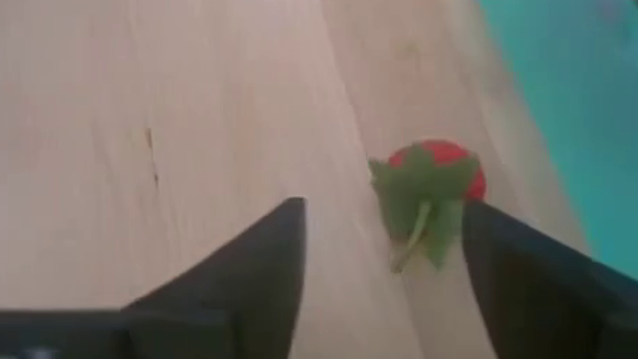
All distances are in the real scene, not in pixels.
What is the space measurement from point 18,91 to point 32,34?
0.027m

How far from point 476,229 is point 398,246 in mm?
60

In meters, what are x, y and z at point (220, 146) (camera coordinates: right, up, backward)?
(-0.035, 0.012, -0.168)

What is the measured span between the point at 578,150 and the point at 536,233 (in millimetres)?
77

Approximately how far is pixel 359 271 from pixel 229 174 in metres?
0.057

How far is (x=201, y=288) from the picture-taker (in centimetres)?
6.5

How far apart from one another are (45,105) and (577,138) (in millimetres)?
190

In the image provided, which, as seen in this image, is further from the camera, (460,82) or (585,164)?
(460,82)

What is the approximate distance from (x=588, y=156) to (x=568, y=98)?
0.020 meters

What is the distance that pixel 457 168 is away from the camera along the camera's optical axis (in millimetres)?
149

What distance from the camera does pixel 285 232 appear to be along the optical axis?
0.284ft

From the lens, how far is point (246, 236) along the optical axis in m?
0.085

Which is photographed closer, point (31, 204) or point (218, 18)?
point (31, 204)

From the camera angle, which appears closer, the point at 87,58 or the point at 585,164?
the point at 585,164

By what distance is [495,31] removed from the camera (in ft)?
0.592

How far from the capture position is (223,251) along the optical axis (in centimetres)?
7.8

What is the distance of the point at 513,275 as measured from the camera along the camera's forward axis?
81 mm

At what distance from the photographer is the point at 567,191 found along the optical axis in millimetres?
158

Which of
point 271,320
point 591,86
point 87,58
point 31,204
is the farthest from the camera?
point 87,58

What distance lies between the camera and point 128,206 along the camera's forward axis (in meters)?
0.160

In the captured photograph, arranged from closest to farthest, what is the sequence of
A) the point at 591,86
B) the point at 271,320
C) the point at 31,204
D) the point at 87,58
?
the point at 271,320 → the point at 591,86 → the point at 31,204 → the point at 87,58

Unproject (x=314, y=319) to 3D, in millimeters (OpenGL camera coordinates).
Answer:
(-1, -44, -147)

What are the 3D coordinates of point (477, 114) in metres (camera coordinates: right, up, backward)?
(0.061, 0.025, -0.171)
